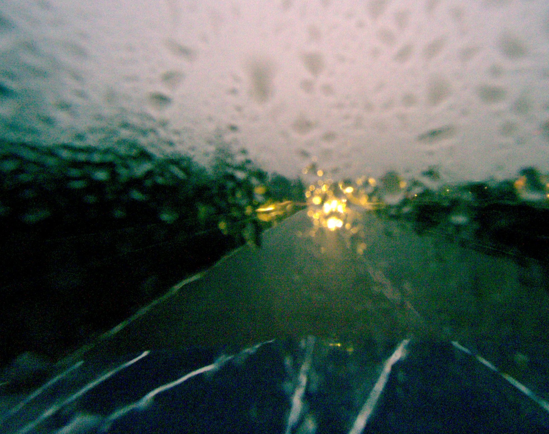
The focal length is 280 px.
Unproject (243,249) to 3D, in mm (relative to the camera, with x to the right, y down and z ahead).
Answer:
(-996, 1146, 10188)

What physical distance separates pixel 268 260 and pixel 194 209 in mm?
14704

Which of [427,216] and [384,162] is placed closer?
[384,162]

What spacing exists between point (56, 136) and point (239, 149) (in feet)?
48.8

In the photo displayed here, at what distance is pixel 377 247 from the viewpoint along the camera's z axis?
908cm

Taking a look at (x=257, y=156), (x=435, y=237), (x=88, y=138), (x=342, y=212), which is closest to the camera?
(x=435, y=237)

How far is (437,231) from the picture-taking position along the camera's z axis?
37.4 feet

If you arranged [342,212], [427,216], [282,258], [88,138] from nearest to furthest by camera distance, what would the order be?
[282,258], [88,138], [427,216], [342,212]

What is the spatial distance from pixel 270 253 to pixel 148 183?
9.85 meters

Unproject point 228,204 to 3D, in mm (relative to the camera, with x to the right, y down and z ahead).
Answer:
(-3661, -1096, 24090)

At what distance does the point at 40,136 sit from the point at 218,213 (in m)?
14.7

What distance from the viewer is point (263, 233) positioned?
1499 cm

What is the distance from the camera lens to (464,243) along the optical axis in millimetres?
8788

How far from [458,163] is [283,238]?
10.4 m

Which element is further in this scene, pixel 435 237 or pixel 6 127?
pixel 435 237

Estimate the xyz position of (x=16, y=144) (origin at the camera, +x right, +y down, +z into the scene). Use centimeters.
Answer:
(-723, -210, 896)

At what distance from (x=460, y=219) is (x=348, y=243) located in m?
4.79

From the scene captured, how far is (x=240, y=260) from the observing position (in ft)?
27.2

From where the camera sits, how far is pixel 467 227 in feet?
35.9

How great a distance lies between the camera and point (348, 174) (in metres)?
2.82

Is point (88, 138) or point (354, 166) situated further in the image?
point (88, 138)

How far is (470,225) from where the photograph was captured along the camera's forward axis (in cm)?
942

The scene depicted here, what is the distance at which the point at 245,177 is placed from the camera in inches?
1329
